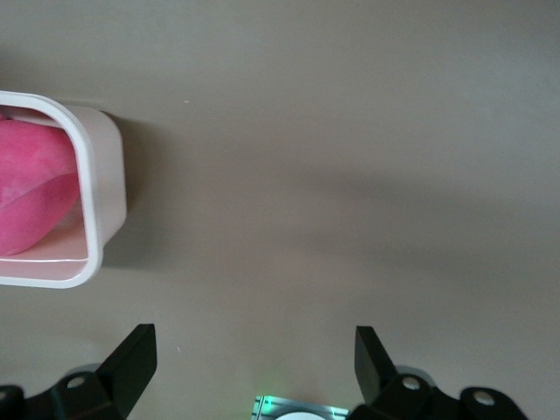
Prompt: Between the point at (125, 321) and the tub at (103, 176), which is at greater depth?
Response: The point at (125, 321).

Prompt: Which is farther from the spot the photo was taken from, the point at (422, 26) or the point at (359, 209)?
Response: The point at (359, 209).

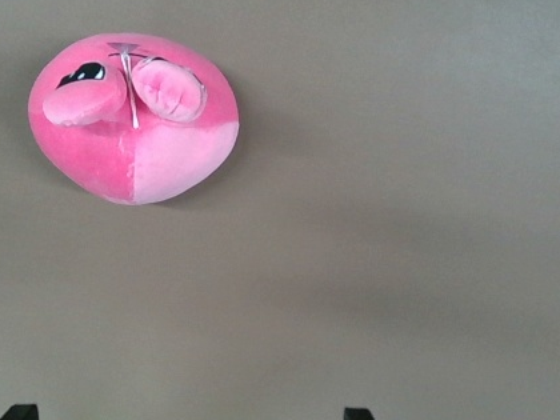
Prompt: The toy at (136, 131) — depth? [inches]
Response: 16 inches.

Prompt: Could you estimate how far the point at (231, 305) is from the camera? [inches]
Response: 24 inches.

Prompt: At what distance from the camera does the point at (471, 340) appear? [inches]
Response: 26 inches.

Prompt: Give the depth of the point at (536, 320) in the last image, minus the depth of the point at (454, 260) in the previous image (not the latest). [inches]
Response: 4 inches.

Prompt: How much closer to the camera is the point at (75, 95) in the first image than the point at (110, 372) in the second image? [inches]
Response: 6 inches.

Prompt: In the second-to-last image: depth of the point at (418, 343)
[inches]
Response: 25 inches.

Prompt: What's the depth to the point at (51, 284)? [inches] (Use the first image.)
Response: 16 inches.

